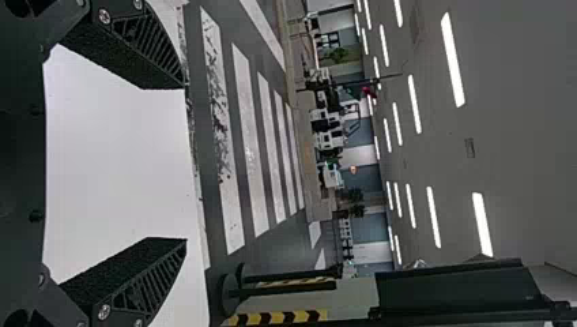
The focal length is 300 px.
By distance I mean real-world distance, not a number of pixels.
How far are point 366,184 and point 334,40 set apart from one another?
7.502 metres

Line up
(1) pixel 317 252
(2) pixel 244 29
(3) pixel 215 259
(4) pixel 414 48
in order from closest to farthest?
1. (3) pixel 215 259
2. (2) pixel 244 29
3. (4) pixel 414 48
4. (1) pixel 317 252

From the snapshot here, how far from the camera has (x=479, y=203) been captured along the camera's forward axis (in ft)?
12.391

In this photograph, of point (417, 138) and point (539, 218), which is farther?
point (417, 138)

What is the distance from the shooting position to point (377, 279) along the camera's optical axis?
1567 millimetres

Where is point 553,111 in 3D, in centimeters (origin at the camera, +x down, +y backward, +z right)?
(-39.4, -225.7, 200.3)

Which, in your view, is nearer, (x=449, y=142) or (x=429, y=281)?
(x=429, y=281)

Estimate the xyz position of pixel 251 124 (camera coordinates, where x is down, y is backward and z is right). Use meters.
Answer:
(-0.470, -3.708, -0.527)

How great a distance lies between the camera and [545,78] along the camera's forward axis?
2296 millimetres

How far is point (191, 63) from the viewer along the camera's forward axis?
7.849ft

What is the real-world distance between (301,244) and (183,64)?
4.186 m

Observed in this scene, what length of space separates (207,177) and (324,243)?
23.549 feet

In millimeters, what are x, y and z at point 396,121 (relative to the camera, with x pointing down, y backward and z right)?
(-1190, -8721, 3057)

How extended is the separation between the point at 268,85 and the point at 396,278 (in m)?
3.985

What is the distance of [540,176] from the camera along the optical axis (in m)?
2.507

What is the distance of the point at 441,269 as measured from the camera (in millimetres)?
1501

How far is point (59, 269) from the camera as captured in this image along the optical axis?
1.215 feet

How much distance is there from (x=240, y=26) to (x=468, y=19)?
9.106 feet

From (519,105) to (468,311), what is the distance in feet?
7.053

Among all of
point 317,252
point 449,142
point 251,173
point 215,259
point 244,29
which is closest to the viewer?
point 215,259

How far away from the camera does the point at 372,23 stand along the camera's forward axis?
33.435 feet

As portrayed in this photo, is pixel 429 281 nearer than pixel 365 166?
Yes

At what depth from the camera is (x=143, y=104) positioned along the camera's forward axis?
0.575 meters
